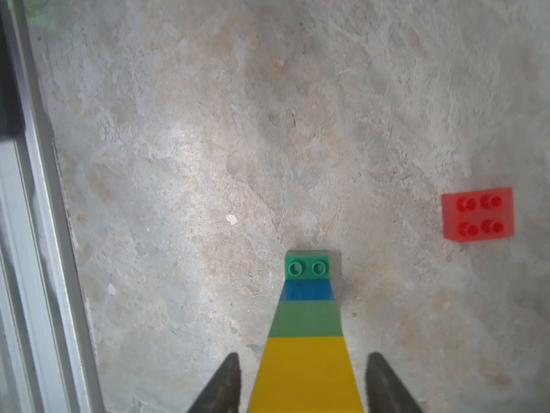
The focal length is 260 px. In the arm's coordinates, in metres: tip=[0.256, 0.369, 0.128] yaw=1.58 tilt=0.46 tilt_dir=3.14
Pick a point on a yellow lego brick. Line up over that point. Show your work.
Yellow lego brick: pixel (305, 395)
Where the gripper would land: (307, 361)
Error right in the image ≈ -0.001 m
Error up in the image ≈ 0.000 m
Image right, in the arm's axes = (cos(yaw), sin(yaw)) = (cos(1.58), sin(1.58)) = (-0.009, 1.000)
Image up, in the arm's axes = (-sin(yaw), cos(yaw)) = (-1.000, -0.009)
Move = error right * image right + error up * image up = -0.001 * (-0.009, 1.000) + 0.000 * (-1.000, -0.009) = (0.000, -0.001) m
New position = tip + move = (0.256, 0.369) + (0.000, -0.001) = (0.256, 0.368) m
Distance to move = sqrt(0.000^2 + (-0.001)^2) = 0.001 m
Lined up to begin with (within 0.02 m)? 0.001 < 0.02, so yes
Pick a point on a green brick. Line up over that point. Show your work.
Green brick: pixel (311, 263)
Where the gripper would land: (307, 361)
Error right in the image ≈ 0.003 m
Error up in the image ≈ 0.015 m
Image right, in the arm's axes = (cos(yaw), sin(yaw)) = (cos(1.58), sin(1.58)) = (-0.009, 1.000)
Image up, in the arm's axes = (-sin(yaw), cos(yaw)) = (-1.000, -0.009)
Move = error right * image right + error up * image up = 0.003 * (-0.009, 1.000) + 0.015 * (-1.000, -0.009) = (-0.015, 0.003) m
New position = tip + move = (0.256, 0.369) + (-0.015, 0.003) = (0.241, 0.372) m
Distance to move = sqrt((-0.015)^2 + 0.003^2) = 0.015 m
Lined up to begin with (within 0.02 m)? 0.015 < 0.02, so yes
